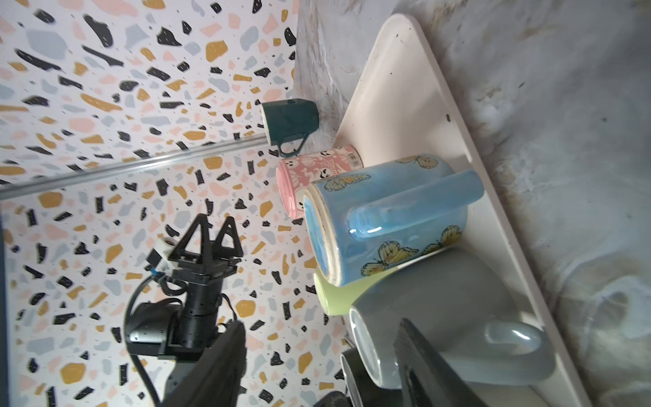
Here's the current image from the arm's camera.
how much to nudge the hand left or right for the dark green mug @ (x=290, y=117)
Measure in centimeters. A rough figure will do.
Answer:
left by 6
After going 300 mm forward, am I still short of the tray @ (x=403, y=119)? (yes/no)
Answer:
No
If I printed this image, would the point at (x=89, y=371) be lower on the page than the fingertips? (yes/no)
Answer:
Yes
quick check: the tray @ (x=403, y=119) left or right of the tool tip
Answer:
right
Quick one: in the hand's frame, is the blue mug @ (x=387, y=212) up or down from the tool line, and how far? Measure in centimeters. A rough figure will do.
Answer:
up by 2
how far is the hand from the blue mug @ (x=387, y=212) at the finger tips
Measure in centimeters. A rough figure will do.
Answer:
7
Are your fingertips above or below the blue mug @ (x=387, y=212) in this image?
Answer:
Below
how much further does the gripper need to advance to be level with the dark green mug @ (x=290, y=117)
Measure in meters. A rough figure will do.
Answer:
0.42
